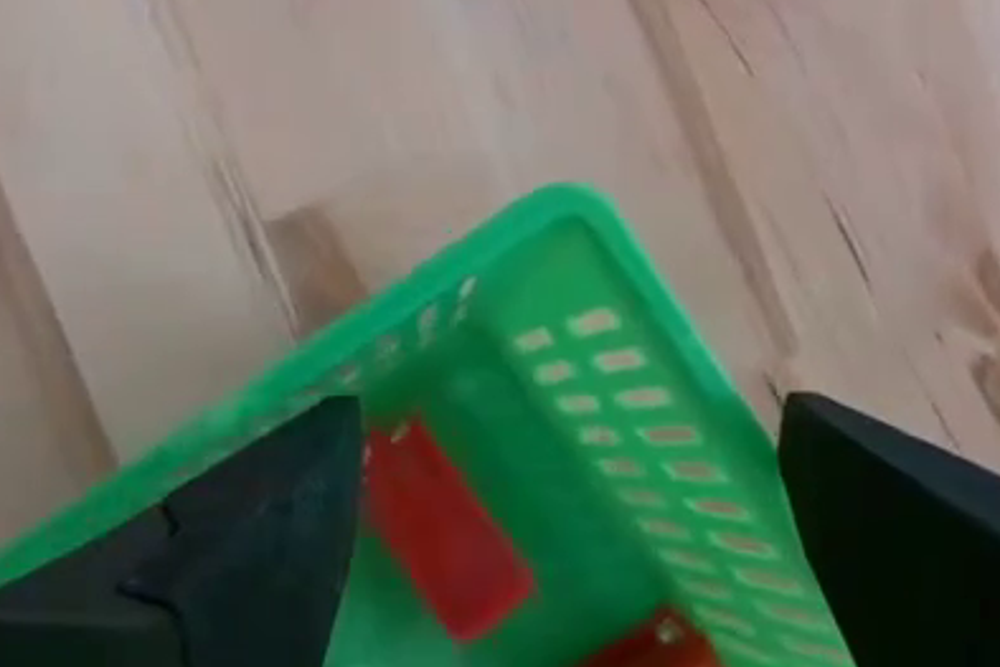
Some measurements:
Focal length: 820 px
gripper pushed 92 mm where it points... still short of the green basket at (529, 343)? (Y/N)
N.

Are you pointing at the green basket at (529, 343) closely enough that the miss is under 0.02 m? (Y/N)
Y.

